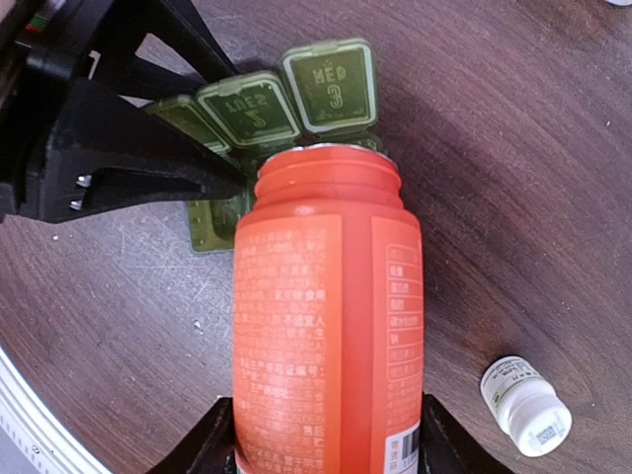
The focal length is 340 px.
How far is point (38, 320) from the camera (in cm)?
18.6
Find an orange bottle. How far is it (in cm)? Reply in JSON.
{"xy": [328, 357], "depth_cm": 6.8}
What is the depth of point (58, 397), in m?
0.191
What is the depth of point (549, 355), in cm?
14.2
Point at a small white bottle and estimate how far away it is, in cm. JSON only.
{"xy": [523, 402], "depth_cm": 10.9}
